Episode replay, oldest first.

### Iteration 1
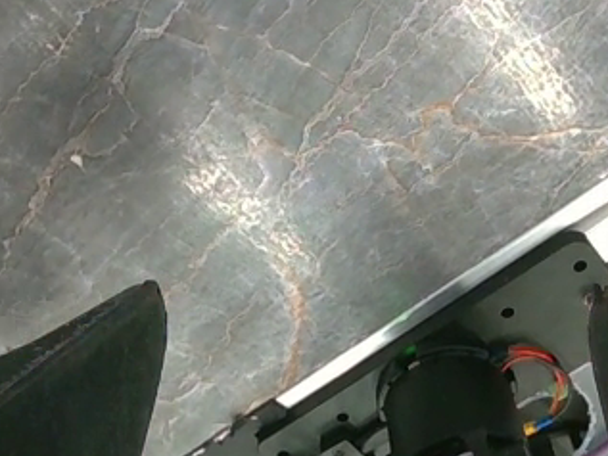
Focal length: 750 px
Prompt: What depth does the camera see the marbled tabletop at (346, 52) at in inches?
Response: 11.5 inches

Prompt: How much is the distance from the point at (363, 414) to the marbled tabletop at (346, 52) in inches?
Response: 7.3 inches

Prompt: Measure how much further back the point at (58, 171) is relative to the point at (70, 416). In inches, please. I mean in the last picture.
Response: 8.3 inches


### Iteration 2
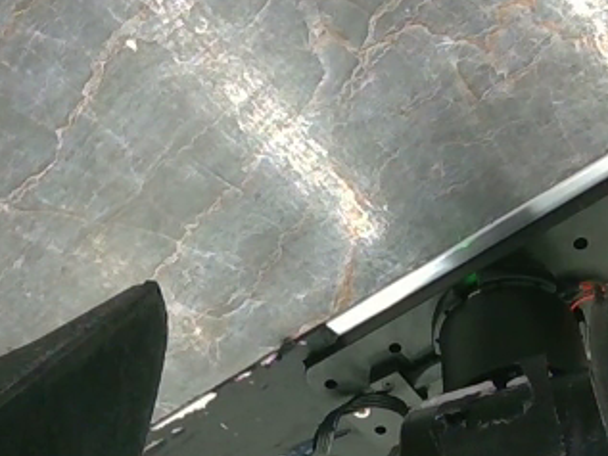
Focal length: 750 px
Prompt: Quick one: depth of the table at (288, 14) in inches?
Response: 11.3 inches

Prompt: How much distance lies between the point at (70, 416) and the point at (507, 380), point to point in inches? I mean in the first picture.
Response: 11.2 inches

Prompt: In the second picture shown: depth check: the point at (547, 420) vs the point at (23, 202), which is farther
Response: The point at (23, 202)


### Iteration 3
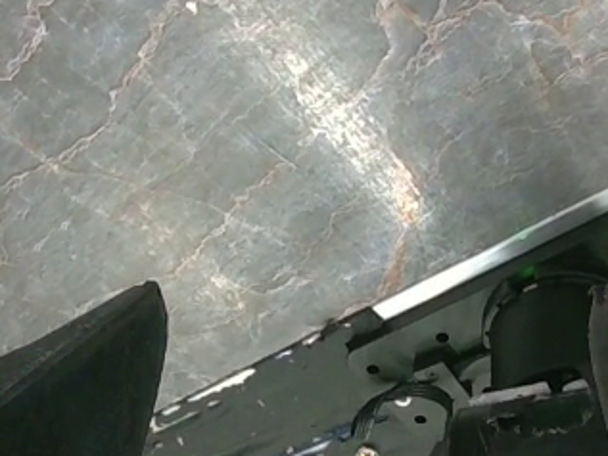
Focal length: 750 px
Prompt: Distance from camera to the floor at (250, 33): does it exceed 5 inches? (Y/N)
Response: Y

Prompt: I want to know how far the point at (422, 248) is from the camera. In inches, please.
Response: 12.9 inches

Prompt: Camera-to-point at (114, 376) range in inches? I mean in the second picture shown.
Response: 5.0 inches

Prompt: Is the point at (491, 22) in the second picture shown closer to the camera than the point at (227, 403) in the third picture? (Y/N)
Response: Y

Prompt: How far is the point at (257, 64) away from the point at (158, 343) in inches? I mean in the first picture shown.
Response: 6.7 inches

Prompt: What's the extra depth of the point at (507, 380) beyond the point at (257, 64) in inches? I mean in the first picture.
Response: 2.5 inches

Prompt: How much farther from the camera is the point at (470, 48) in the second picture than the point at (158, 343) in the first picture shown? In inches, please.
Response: 5.3 inches

